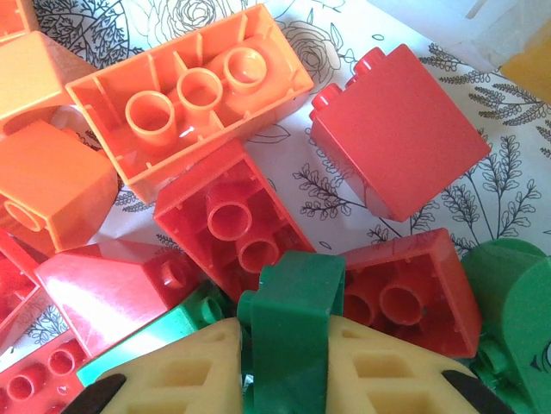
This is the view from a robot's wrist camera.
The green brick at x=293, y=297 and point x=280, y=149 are 6.2 centimetres apart.
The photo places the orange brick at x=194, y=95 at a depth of 10.2 centimetres.
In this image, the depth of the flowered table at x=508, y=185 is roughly 12.1 centimetres.
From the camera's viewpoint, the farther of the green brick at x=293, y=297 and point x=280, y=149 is point x=280, y=149.
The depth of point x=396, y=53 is 9.1 centimetres.
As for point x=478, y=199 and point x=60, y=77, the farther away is point x=478, y=199.
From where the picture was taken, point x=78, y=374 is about 9.6 centimetres away.
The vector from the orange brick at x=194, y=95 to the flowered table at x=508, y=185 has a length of 11.4 centimetres.
